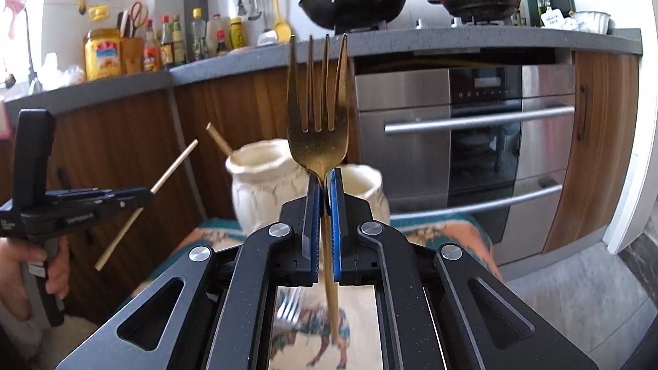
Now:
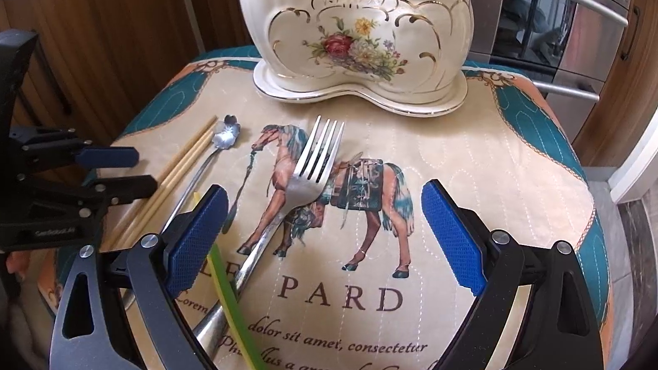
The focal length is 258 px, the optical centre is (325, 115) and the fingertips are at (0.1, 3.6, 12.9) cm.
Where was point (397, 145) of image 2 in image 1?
[344, 296]
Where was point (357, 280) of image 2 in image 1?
out of view
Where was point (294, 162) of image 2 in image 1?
[276, 310]
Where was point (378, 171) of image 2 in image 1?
[330, 313]
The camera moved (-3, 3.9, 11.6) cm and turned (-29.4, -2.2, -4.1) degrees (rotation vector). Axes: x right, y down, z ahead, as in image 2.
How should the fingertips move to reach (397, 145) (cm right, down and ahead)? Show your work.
Same point in image 1: (344, 296)
Lens distortion: large, but it mostly cancels out here
With the camera's turn undone = (344, 296) rotated by (29.4, 2.2, 4.1) degrees = (343, 142)
Parallax in x = 343 - 397 = -54 px
Pixels from centre = 343 - 325 = 18 px
Depth = (focal length * move right - pixels from centre * move ahead) / parallax = (258 * (-3) - 18 * 11.6) / (-54) = (-774 - 208.8) / (-54) = -982.8 / (-54) = 18.2 cm
Right of the camera = (x - centre x) * depth / focal length = (397 - 325) * 18.2 / 258 = 5.1 cm
Down from the camera = (y - centre y) * depth / focal length = (145 - 115) * 18.2 / 258 = 2.1 cm
From the fingertips = (right, down, depth) - fingertips = (5.1, 2.1, 18.2) - (0.1, 3.6, 12.9) = (5.0, -1.5, 5.3) cm
Would closing now pinch that exact spot? no
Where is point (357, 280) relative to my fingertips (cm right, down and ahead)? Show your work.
Same point in image 1: out of view, so can't triangulate
Estimated depth: about 11.0 cm
Right of the camera: about 1.6 cm
Down from the camera: about 8.3 cm
From the fingertips = (right, down, depth) - fingertips = (1.6, 8.3, 11.0) - (0.1, 3.6, 12.9) = (1.5, 4.7, -1.9) cm
Would closing now pinch that exact spot? no
